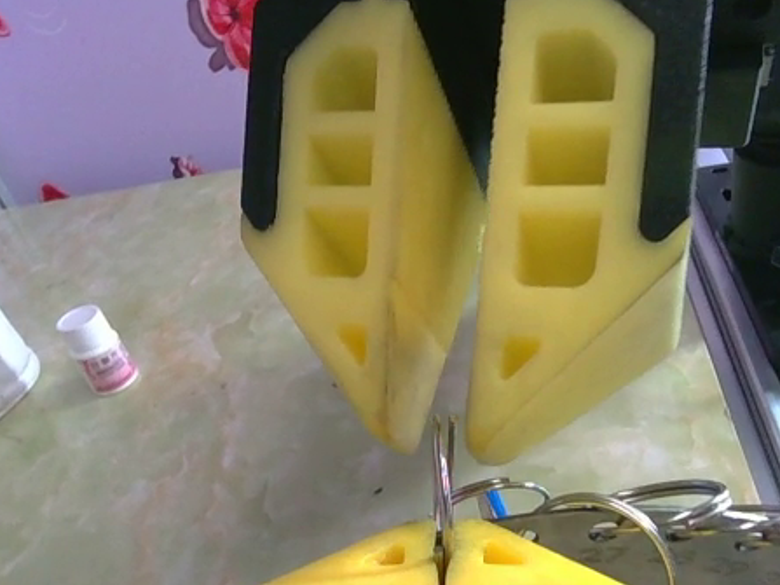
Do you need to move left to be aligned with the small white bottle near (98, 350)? Yes.
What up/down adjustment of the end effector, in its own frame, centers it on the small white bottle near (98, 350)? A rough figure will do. Move the gripper 0.15 metres down.
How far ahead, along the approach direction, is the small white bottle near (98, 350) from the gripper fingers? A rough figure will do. That'd be 0.27 metres.
